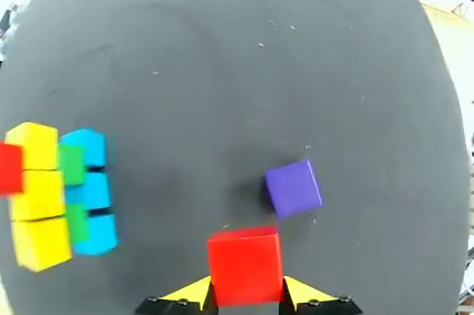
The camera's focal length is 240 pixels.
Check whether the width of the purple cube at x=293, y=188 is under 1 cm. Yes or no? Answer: No.
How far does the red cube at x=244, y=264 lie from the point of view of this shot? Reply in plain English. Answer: The red cube at x=244, y=264 sits about 9.2 cm away.
